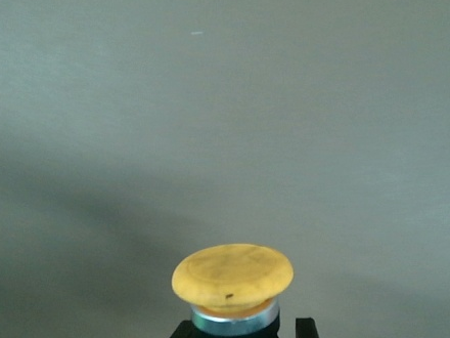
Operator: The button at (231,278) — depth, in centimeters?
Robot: 12.1 centimeters
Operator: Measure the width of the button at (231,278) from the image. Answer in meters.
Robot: 0.038 meters
